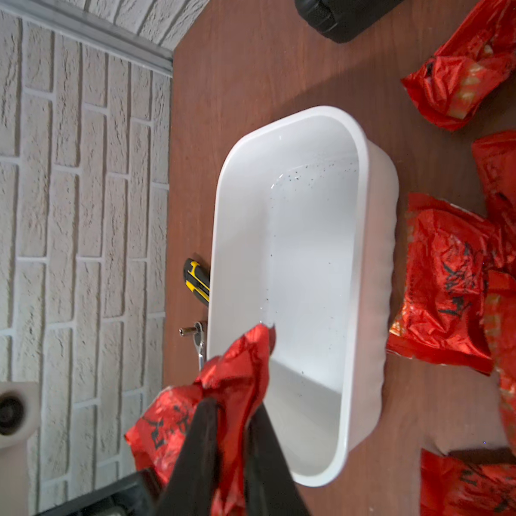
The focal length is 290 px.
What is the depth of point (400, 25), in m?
0.21
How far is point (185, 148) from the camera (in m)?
0.51
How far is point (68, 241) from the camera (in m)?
0.54
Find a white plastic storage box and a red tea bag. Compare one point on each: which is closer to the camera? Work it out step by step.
White plastic storage box: pixel (306, 190), depth ≈ 27.7 cm
Red tea bag: pixel (496, 40), depth ≈ 15.8 cm
Comparison: 15.8 < 27.7
Closer to the camera: red tea bag
